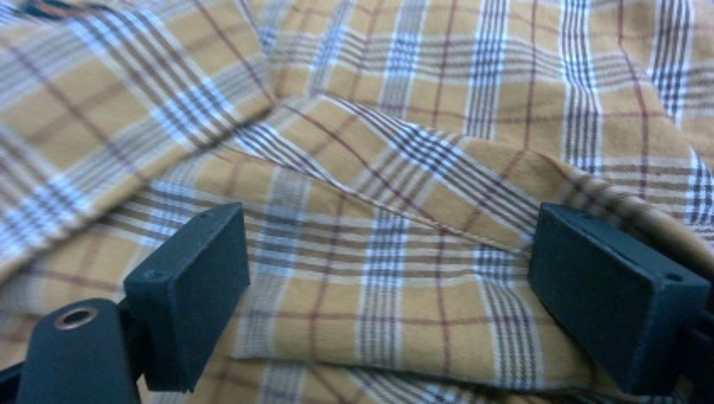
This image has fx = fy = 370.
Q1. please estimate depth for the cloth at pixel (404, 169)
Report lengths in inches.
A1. 4.4 in.

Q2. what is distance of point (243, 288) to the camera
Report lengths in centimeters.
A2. The depth is 9.4 cm.

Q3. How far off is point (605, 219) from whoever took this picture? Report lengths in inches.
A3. Maybe 3.2 in.

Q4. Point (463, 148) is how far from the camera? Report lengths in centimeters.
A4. Its depth is about 10.8 cm.

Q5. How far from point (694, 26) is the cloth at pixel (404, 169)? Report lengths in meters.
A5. Best guess: 0.116 m.

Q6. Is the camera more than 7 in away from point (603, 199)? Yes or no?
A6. no

